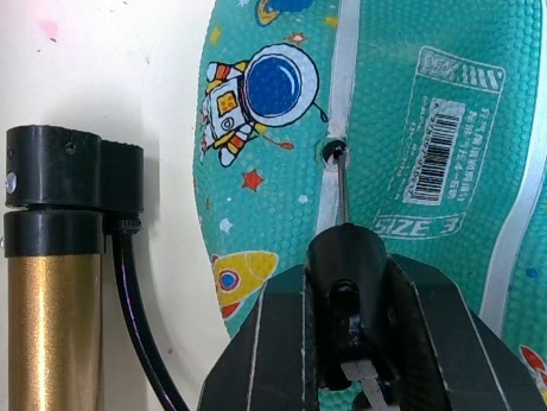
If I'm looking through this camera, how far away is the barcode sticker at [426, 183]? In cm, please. 12.5
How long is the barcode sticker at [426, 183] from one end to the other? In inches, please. 1.1
